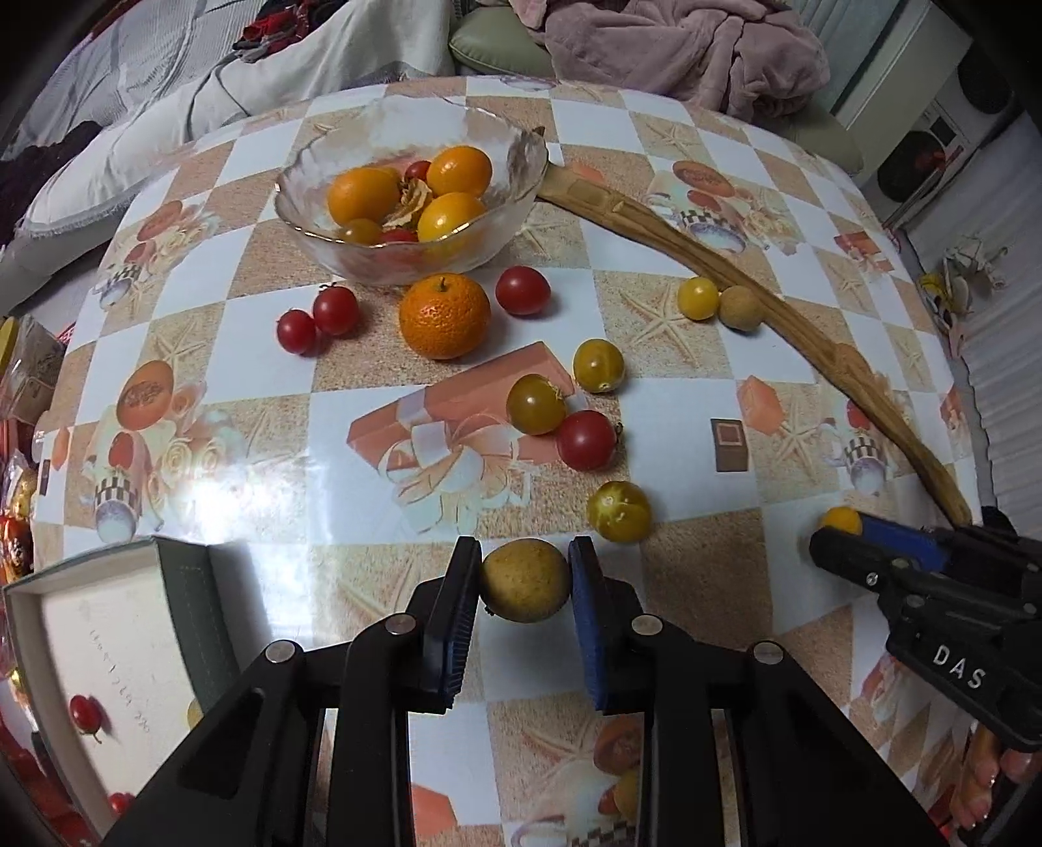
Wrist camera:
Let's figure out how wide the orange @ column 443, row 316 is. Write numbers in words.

Four centimetres.

